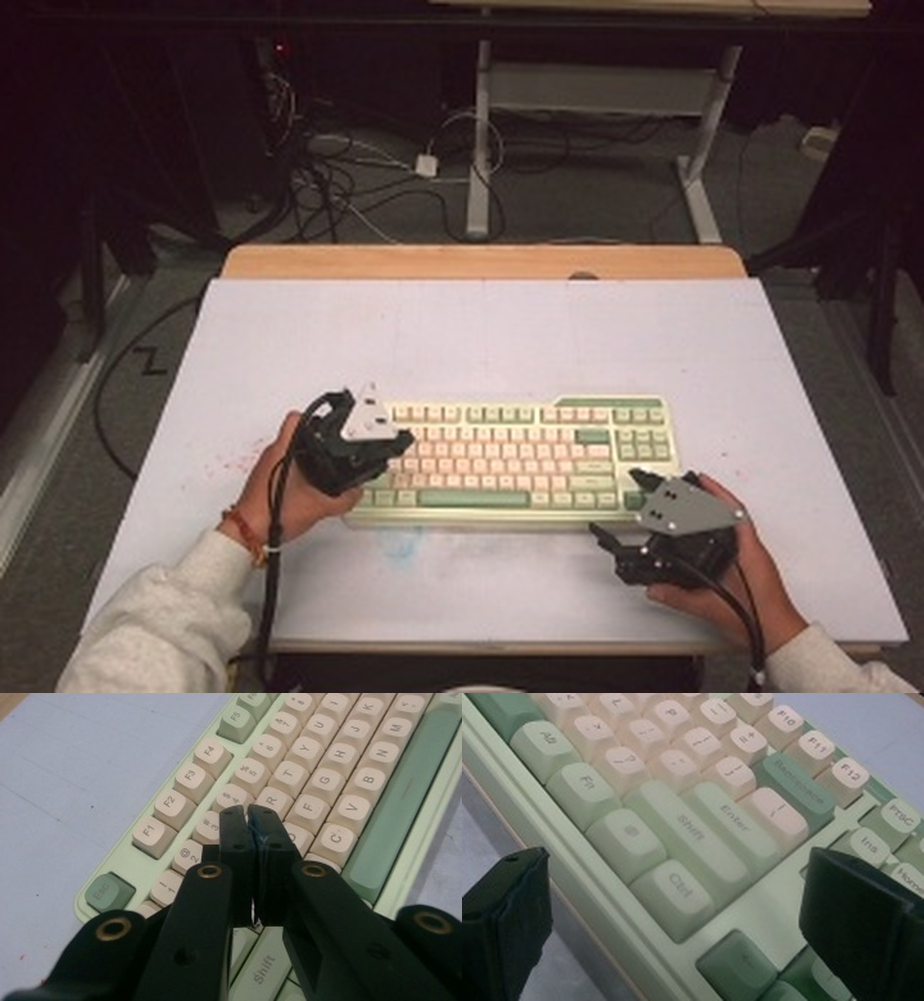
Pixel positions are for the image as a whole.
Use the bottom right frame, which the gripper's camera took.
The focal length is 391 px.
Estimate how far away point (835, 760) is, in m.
0.177
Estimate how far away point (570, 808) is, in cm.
13.0
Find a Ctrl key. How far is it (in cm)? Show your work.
Location: (672, 896)
Edges: (652, 871), (697, 924)
Span in pixels = sqrt((697 - 652)**2 + (924 - 871)**2) = 70 px
Actual span ~ 2.1 cm
Depth = focal length * actual span / span in pixels = 391 * 2.1 / 70 = 11.7 cm
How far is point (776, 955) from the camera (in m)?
0.121
